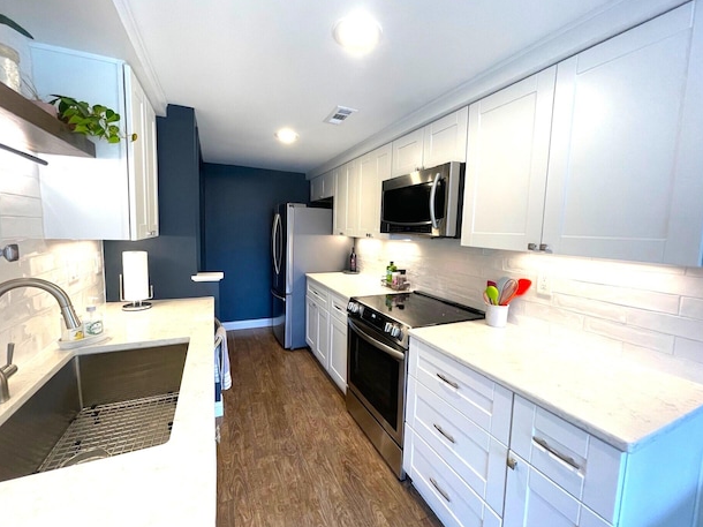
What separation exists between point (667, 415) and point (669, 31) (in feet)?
4.17

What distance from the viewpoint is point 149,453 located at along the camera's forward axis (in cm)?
73

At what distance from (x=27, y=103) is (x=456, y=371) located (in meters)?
1.79

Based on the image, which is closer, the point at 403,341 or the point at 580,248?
the point at 580,248

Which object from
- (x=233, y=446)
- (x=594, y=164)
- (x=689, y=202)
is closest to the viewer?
(x=689, y=202)

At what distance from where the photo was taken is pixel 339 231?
352 cm

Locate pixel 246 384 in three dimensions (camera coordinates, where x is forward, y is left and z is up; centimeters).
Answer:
(288, 102, -116)

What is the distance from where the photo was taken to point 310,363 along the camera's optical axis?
11.1 ft

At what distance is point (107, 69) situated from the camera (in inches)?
53.0

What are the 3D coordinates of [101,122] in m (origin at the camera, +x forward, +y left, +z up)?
(1.33, 1.13, 0.64)

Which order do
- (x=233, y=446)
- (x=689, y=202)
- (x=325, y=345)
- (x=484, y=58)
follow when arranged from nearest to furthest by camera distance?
(x=689, y=202) < (x=484, y=58) < (x=233, y=446) < (x=325, y=345)

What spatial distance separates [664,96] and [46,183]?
8.06 feet

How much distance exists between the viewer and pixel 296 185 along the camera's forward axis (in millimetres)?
4504

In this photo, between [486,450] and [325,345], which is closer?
[486,450]

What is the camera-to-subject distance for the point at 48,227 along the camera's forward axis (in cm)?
130

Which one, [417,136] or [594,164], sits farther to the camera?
[417,136]

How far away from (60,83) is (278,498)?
2.31 meters

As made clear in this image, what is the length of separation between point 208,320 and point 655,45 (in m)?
2.33

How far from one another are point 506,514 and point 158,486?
1269 mm

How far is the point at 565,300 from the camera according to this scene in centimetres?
159

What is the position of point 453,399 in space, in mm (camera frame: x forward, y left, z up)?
(1437, -480, -641)

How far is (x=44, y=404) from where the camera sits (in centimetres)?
103

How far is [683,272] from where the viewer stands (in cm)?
120
